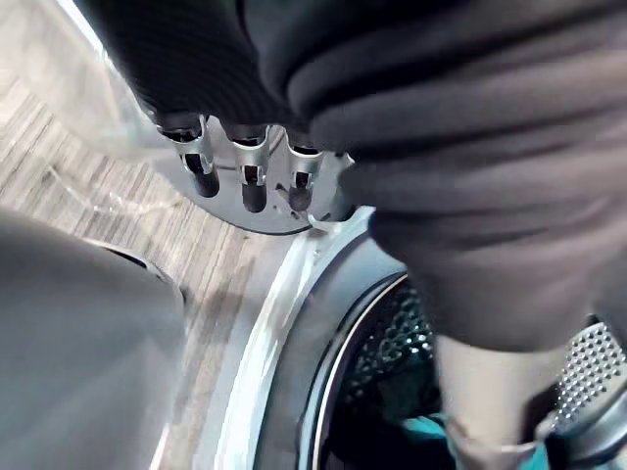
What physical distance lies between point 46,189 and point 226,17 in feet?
2.286

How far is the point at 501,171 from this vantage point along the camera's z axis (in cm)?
5.2

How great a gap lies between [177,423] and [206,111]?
0.579 metres

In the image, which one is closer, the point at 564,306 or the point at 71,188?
the point at 564,306

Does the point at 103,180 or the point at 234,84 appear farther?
the point at 103,180

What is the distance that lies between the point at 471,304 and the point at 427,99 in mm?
46

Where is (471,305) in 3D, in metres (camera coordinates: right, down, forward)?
(0.035, 0.014, 0.069)

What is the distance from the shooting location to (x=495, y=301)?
2.66 inches

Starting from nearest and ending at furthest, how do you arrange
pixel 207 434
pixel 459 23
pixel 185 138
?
pixel 459 23 < pixel 185 138 < pixel 207 434

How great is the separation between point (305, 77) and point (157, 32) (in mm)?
38

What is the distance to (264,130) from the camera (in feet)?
0.531

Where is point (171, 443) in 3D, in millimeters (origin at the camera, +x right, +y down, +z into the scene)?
(-251, 329, 498)

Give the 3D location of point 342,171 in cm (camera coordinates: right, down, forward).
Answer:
(0.5, -1.8, 7.2)

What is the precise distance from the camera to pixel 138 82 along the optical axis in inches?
3.45

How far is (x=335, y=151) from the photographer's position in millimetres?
67

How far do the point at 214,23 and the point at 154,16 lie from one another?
0.015m

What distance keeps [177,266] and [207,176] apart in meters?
0.463

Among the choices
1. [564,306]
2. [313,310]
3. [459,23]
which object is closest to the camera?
[459,23]

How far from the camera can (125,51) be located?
7.4 centimetres

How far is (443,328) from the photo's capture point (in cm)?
7.5

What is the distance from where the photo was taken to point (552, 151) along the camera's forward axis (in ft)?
0.166

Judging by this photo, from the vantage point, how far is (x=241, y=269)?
0.622 meters

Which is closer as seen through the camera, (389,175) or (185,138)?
(389,175)
